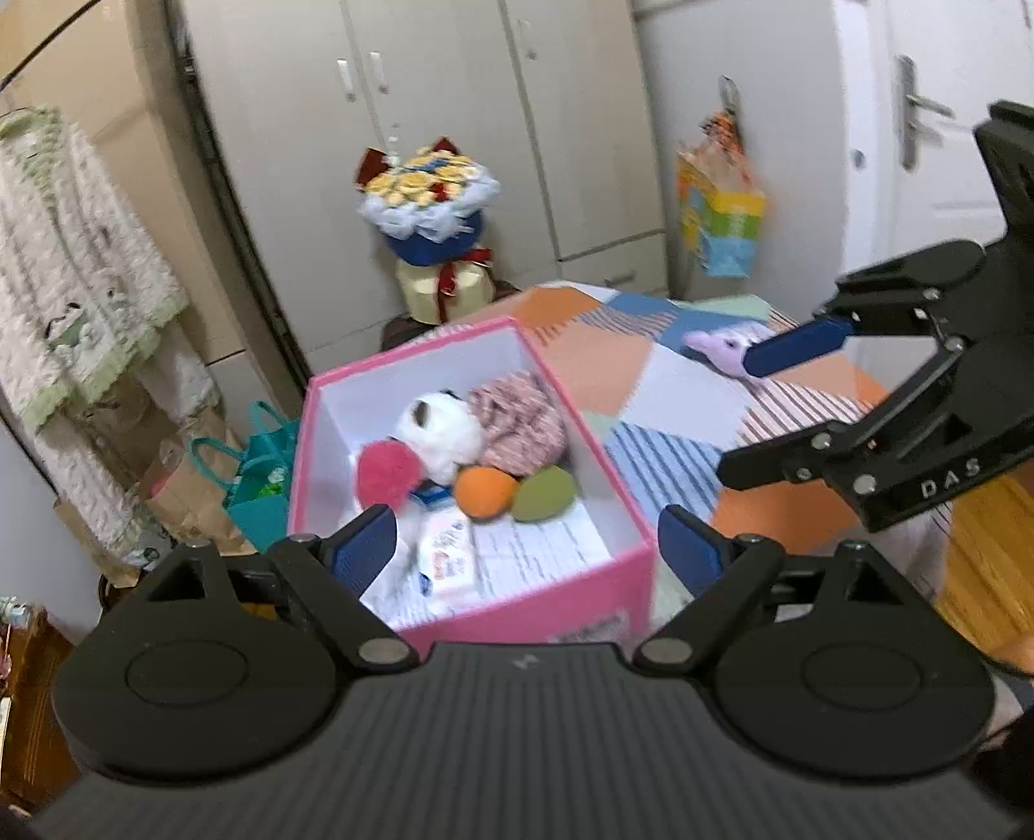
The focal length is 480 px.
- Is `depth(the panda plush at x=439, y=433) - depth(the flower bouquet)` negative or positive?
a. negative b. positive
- a.
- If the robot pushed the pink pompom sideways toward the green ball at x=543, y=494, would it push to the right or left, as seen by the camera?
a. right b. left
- a.
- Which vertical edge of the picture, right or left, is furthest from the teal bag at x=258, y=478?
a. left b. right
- b.
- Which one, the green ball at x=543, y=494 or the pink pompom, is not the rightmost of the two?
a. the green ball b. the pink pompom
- b.
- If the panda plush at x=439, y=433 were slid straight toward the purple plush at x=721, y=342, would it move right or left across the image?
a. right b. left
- a.
